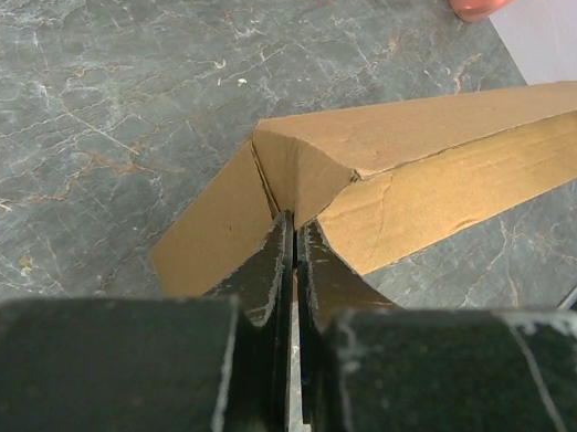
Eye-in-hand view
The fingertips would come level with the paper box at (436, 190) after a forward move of 2.1 inches.
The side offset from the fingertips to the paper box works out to 2.8 inches to the right.
